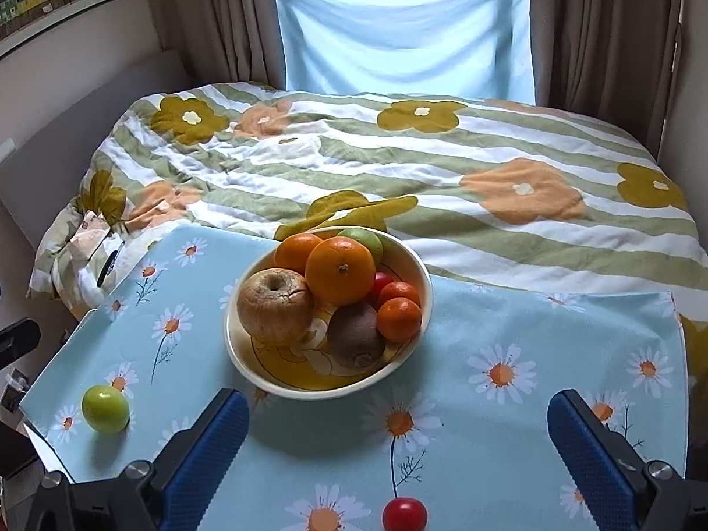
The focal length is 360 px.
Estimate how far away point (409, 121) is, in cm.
99.0
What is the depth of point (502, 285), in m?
0.601
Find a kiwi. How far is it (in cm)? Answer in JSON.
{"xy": [353, 340], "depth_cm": 28.5}
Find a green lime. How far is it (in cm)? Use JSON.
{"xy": [104, 405], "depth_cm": 25.1}
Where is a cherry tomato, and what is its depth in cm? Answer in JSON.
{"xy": [405, 516], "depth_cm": 20.7}
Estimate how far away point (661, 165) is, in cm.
101.0
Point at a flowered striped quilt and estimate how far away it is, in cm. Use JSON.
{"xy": [554, 203], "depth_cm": 70.9}
